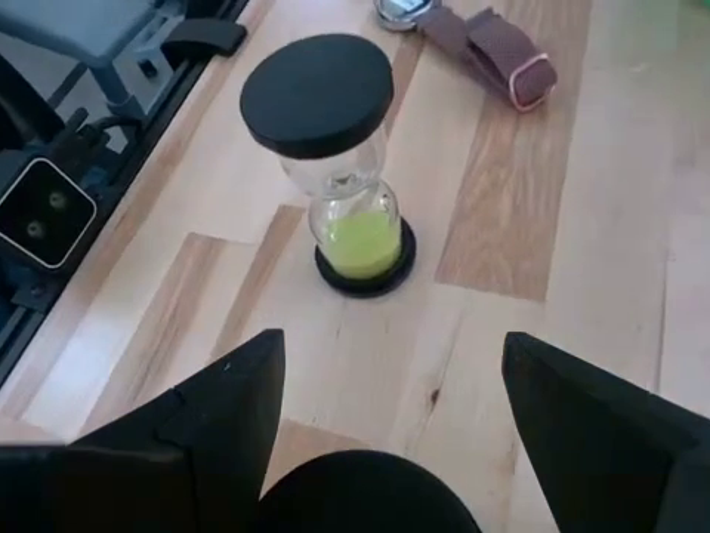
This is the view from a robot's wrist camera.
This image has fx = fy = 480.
jaw tips to the brown strap forward along the approach axis (cm): 17.5
the brown strap lateral offset from jaws (cm): right by 5.8
sideways and up-down end effector shift to the black top cap (cm): left by 2.0 and up by 5.4
axial distance tip to the black top cap (cm): 5.2
